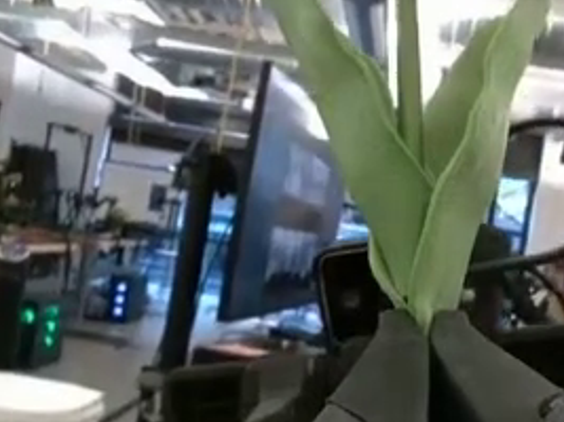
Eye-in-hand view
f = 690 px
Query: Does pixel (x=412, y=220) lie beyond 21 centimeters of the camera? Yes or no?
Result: no
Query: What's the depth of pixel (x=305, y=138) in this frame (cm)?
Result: 128.7 centimeters
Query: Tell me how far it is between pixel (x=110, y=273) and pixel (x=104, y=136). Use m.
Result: 1.078 meters
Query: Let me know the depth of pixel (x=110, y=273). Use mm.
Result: 5420 millimeters
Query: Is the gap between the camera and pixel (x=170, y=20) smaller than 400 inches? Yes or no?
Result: yes
